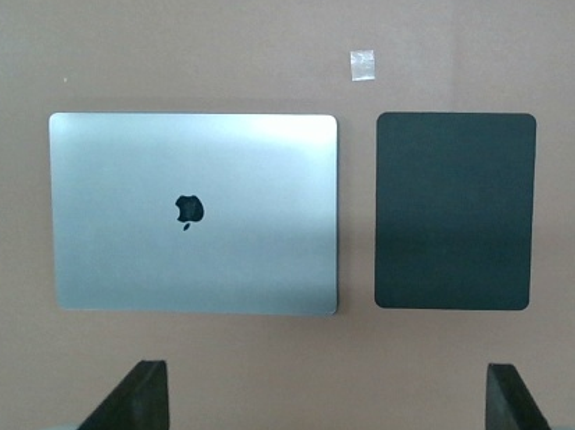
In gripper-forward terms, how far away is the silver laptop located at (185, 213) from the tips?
15.8in along the approach axis.
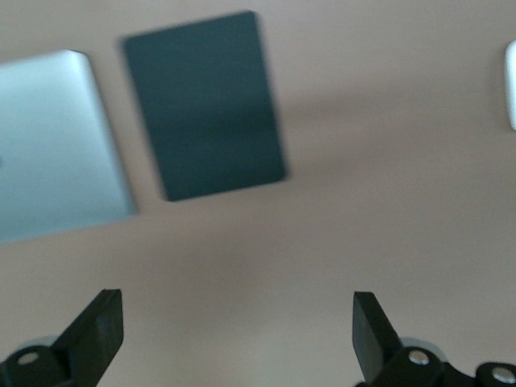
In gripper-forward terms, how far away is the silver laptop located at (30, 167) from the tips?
12.3in along the approach axis.
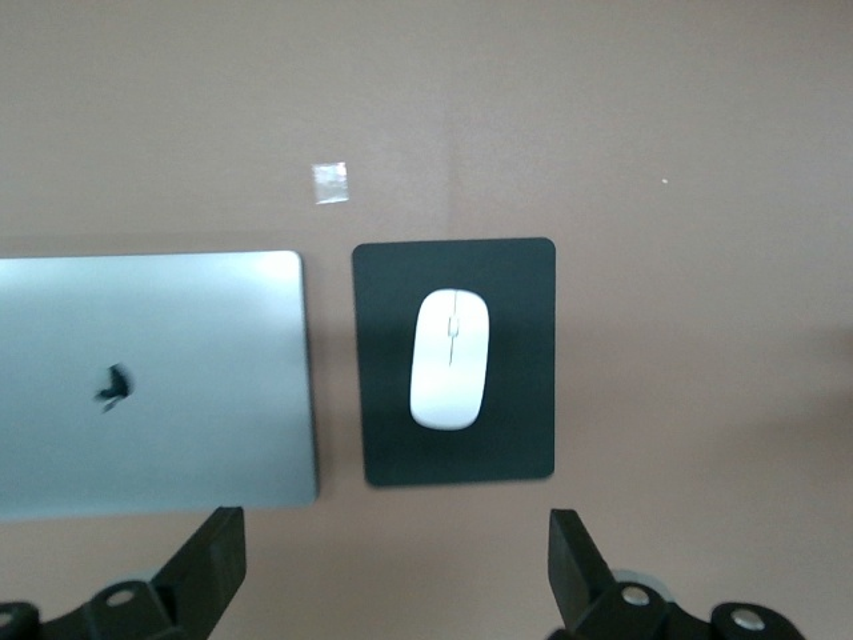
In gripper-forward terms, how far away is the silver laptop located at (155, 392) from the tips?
9.7in along the approach axis.
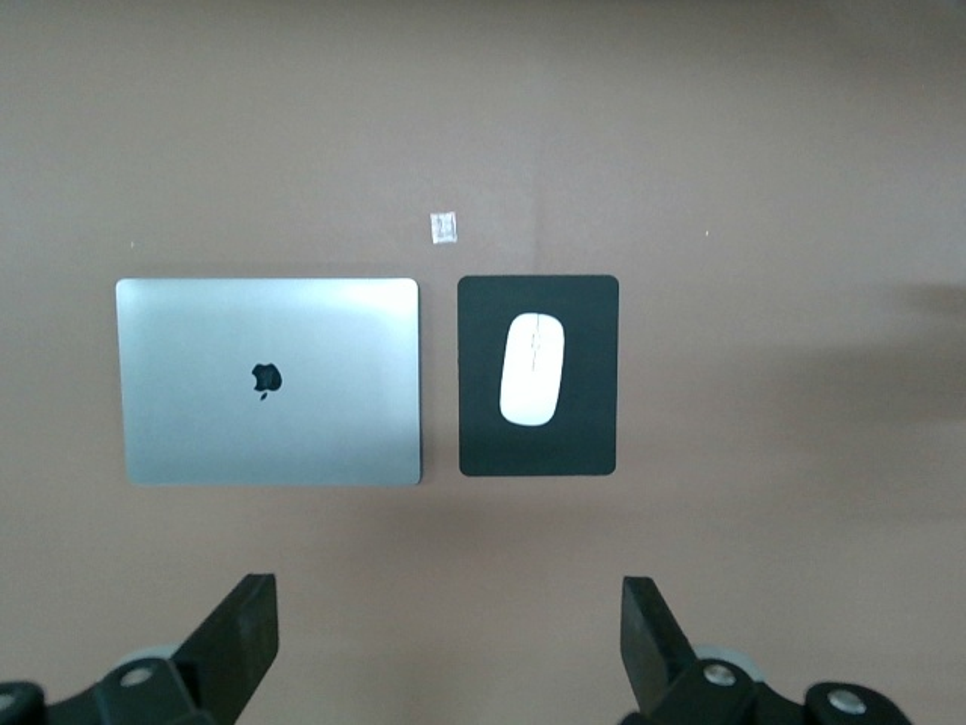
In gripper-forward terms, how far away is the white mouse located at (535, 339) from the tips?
17.4in along the approach axis.
